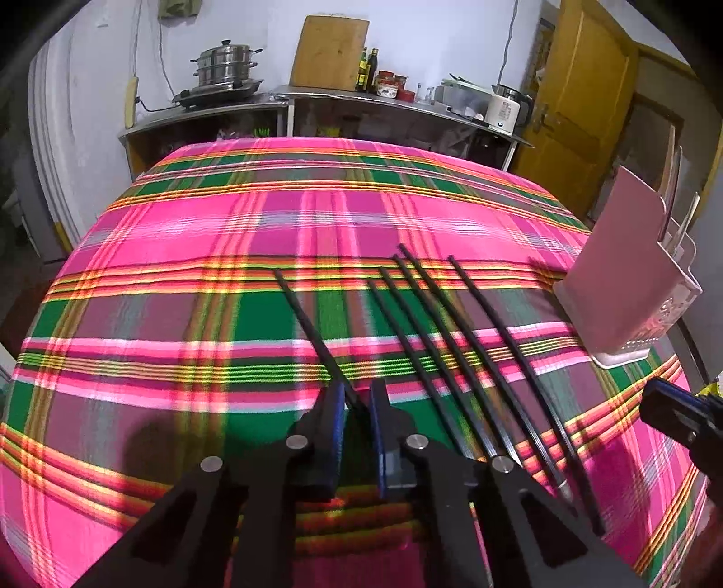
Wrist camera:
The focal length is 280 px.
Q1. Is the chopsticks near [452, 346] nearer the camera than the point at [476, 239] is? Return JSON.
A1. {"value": true}

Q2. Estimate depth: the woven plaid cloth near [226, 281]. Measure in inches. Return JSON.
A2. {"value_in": 6.4}

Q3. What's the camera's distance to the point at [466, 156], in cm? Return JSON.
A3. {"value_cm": 132.7}

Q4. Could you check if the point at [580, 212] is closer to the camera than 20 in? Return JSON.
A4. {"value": false}

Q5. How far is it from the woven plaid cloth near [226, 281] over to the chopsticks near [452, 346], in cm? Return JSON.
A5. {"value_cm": 14.5}

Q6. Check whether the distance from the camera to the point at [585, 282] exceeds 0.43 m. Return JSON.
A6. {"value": false}

